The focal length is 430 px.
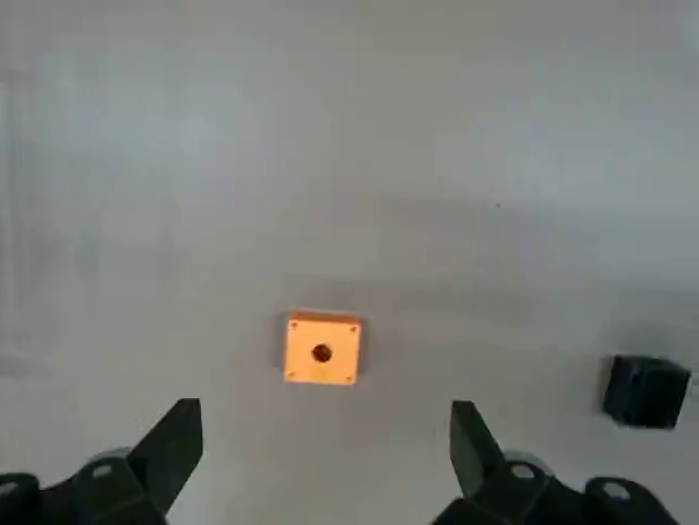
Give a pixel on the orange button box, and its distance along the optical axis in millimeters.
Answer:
(322, 349), 461 millimeters

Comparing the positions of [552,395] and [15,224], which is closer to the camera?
[15,224]

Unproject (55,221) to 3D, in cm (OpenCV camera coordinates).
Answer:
(-31.7, -5.0, 45.0)

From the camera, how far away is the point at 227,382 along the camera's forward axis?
0.50 meters

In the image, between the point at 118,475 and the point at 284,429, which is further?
the point at 284,429

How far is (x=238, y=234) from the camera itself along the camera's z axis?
1.510 feet

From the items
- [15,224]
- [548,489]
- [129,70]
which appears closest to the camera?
[548,489]

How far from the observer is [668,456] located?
540 mm

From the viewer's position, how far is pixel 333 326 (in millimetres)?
452

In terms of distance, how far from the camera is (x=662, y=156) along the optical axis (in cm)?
46.0

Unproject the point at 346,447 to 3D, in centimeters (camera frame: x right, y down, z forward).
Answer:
(-0.6, 22.1, 52.1)

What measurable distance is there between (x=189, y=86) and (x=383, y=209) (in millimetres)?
235

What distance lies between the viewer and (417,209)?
0.46 m

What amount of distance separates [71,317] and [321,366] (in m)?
0.29

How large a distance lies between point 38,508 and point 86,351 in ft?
1.50

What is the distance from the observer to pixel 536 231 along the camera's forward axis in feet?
1.55

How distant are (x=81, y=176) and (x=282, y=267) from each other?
0.23m

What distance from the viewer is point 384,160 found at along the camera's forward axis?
45.0cm
